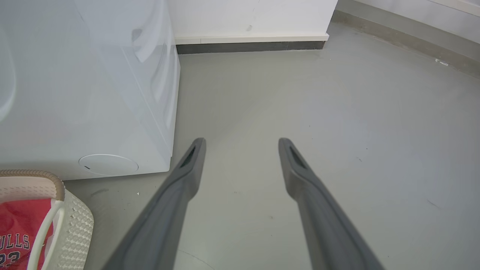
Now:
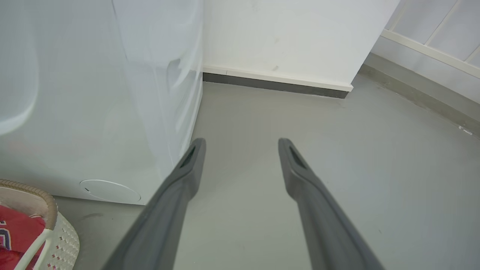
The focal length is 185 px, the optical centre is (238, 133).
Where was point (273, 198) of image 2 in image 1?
[261, 150]
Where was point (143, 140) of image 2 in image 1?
[124, 105]
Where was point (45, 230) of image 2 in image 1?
[56, 201]
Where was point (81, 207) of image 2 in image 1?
[87, 187]
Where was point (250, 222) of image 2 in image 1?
[243, 172]
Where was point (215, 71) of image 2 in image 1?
[188, 42]
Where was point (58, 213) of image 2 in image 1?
[66, 189]
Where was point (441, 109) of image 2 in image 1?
[417, 45]
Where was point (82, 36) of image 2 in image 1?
[43, 10]
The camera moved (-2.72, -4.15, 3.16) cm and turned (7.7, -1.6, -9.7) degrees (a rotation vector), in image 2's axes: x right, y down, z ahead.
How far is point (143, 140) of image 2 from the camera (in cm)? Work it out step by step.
Same point in image 1: (124, 105)
Lens distortion: small
With the camera's turn undone = (124, 105) rotated by (-7.7, 1.6, 9.7) degrees = (137, 113)
Parallax in y = 113 - 140 = -27 px
Pixels from centre = 113 - 133 = -20 px
Depth = (focal length × move down - pixels from centre × move ahead) / parallax = (185 × (-4.15) - (-20) × 3.16) / (-27) = (-767.75 - (-63.2)) / (-27) = -704.55 / (-27) = 26.1 cm
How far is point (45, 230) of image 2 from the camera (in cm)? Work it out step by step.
Same point in image 1: (56, 201)
Lens distortion: too large to triangulate
Depth ≈ 25.1 cm
